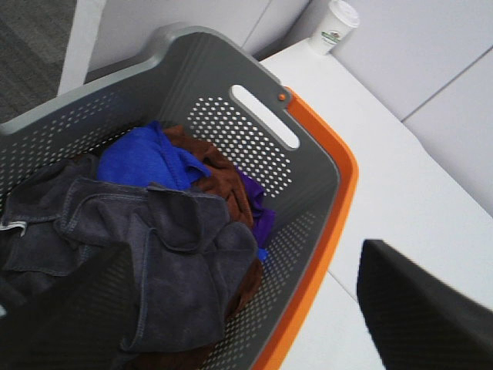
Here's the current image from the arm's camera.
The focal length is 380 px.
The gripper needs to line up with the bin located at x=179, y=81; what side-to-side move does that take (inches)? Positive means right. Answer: -3.2
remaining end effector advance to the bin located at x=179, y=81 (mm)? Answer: 406
